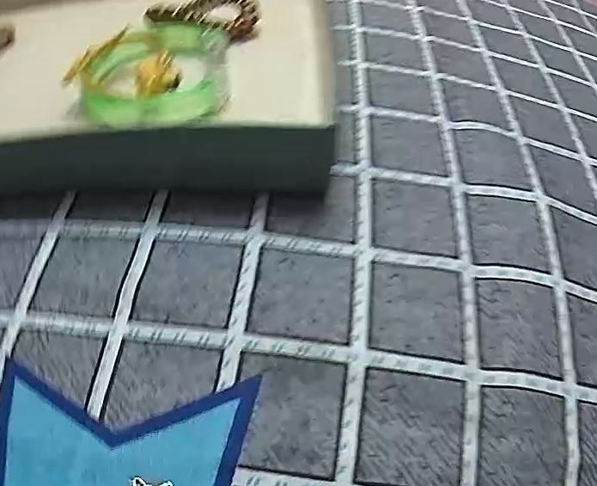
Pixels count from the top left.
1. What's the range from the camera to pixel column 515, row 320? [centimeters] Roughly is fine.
18 cm.
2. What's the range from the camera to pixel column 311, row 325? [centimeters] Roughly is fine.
17 cm.
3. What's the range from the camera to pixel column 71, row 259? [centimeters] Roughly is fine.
18 cm.
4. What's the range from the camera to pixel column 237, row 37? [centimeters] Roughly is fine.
28 cm.
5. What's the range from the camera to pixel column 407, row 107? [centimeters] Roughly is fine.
25 cm.
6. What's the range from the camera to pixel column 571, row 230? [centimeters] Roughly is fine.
21 cm.
